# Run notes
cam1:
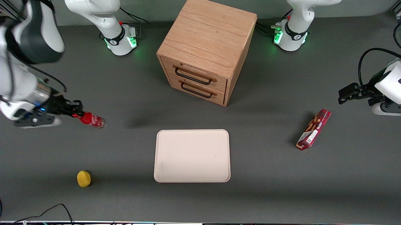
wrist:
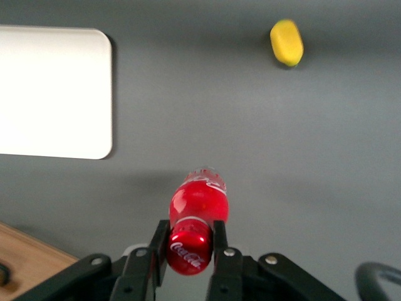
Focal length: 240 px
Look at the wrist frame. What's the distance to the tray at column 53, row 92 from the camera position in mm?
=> approximately 510 mm
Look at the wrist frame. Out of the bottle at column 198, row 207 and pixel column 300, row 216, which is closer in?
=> the bottle at column 198, row 207
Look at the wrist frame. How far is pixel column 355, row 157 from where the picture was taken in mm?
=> approximately 509 mm
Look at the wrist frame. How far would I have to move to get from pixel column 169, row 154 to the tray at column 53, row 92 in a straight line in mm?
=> approximately 279 mm
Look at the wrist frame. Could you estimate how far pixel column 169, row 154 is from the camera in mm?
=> approximately 520 mm
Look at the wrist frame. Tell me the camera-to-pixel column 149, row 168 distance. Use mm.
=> approximately 526 mm
